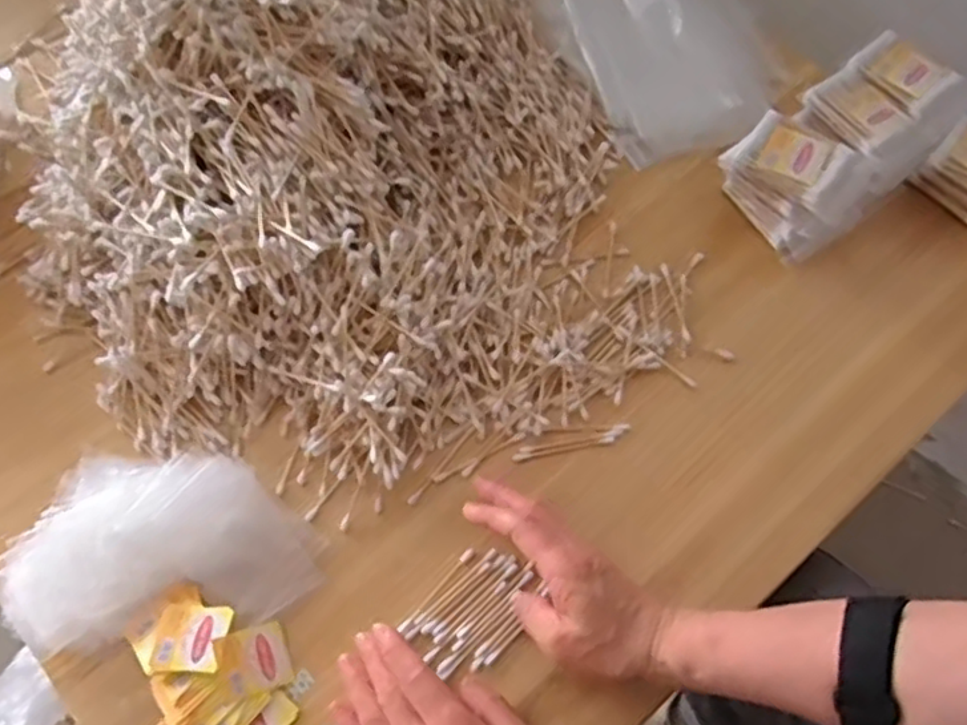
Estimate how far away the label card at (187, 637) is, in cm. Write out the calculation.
Endpoints: (148, 673), (233, 610)
Real size: about 6.2 cm
Apparent size = sqrt((233 - 148)^2 + (673 - 610)^2) = 106 px
Focal length: about 790 px
Depth = focal length * real size / apparent size = 790 * 6.2 / 106 = 46.2 cm
